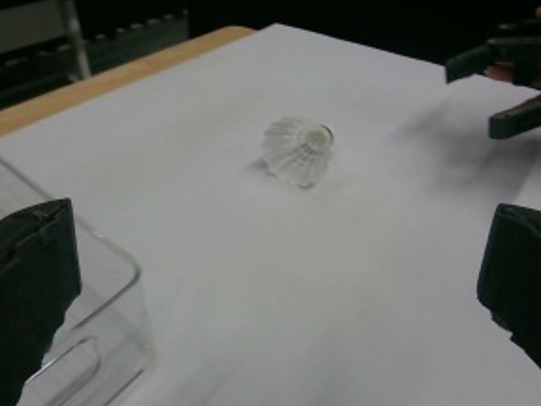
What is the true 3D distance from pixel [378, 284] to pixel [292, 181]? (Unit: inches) 5.0
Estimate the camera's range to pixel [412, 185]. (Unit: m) 0.384
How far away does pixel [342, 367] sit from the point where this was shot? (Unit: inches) 9.6
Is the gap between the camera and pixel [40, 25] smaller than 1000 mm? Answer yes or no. no
